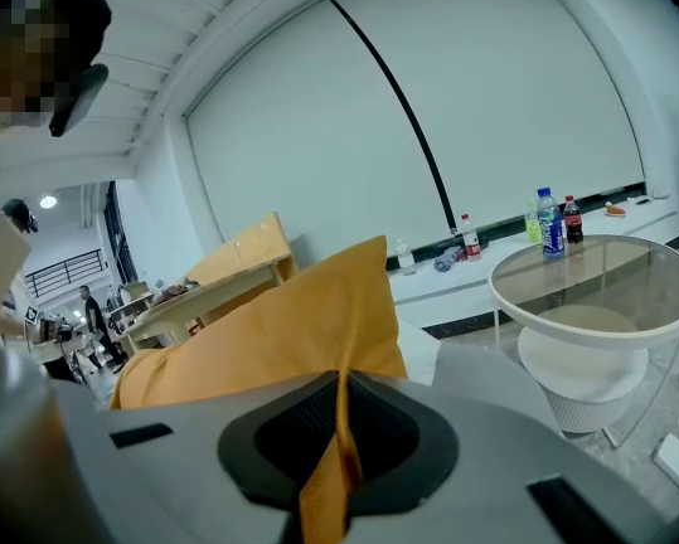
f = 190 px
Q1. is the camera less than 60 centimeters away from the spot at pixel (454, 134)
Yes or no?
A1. No.

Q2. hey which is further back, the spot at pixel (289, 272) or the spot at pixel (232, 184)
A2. The spot at pixel (232, 184).

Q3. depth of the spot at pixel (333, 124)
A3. 99 centimeters.

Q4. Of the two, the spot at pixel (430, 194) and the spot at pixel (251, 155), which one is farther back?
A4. The spot at pixel (251, 155).

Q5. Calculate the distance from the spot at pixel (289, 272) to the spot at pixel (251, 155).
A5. 96 centimeters.

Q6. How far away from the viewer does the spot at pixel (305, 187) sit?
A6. 118 centimeters.

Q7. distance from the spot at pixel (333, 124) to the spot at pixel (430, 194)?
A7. 72 centimeters.

